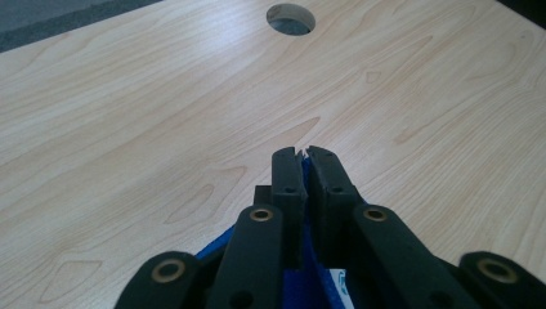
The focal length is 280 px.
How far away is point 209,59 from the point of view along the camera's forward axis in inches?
9.29

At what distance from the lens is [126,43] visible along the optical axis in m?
0.234

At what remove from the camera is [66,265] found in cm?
15.0

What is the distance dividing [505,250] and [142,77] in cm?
28.9

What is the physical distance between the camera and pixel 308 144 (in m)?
0.207

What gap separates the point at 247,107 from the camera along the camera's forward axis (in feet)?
0.710

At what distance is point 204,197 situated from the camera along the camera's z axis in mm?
178

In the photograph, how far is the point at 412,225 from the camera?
0.610ft

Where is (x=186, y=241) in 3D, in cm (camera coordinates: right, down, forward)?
(-5.1, 5.2, 16.4)

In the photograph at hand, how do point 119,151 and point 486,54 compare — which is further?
point 486,54

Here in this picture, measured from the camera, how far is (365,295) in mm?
67

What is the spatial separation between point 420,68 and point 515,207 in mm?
140

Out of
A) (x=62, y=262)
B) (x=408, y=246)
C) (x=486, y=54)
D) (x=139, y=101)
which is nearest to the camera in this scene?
(x=408, y=246)

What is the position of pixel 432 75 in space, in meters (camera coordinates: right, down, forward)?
(0.151, -0.074, 0.262)

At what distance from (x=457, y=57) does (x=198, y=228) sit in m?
0.295

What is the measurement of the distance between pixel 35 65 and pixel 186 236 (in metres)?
0.181

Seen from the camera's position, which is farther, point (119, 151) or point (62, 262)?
point (119, 151)
